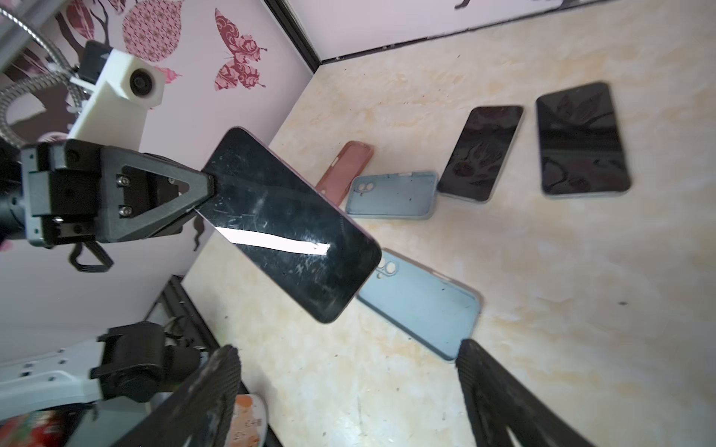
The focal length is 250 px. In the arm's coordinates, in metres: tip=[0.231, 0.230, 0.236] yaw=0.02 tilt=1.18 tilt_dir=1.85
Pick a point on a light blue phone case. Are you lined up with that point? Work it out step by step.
Light blue phone case: pixel (433, 308)
Where the gripper would land if lowered straight down: (461, 389)
Offset right in the image ≈ -0.010 m
Offset up in the image ≈ 0.075 m
Image right, in the arm's axes = (cos(yaw), sin(yaw)) = (cos(0.02), sin(0.02)) = (1.000, 0.020)
Image up, in the arm's axes = (-sin(yaw), cos(yaw)) = (-0.020, 1.000)
Move = offset right × image right + offset up × image up = -0.010 × (1.000, 0.020) + 0.075 × (-0.020, 1.000) = (-0.011, 0.075) m
New position = tip + move = (0.231, 0.230) + (-0.011, 0.075) = (0.220, 0.305) m
Distance to move = √((-0.011)² + 0.075²) = 0.076 m
Lined up (within 0.02 m)? 0.076 ≥ 0.02, so no
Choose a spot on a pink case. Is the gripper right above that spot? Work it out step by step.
Pink case: pixel (351, 160)
Where the gripper would land if lowered straight down: (461, 389)
Offset right in the image ≈ -0.109 m
Offset up in the image ≈ 0.353 m
Image right, in the arm's axes = (cos(yaw), sin(yaw)) = (cos(0.02), sin(0.02)) = (1.000, 0.020)
Image up, in the arm's axes = (-sin(yaw), cos(yaw)) = (-0.020, 1.000)
Move = offset right × image right + offset up × image up = -0.109 × (1.000, 0.020) + 0.353 × (-0.020, 1.000) = (-0.116, 0.351) m
New position = tip + move = (0.231, 0.230) + (-0.116, 0.351) = (0.115, 0.581) m
Distance to move = √((-0.116)² + 0.351²) = 0.370 m
Lined up (within 0.02 m)? 0.370 ≥ 0.02, so no
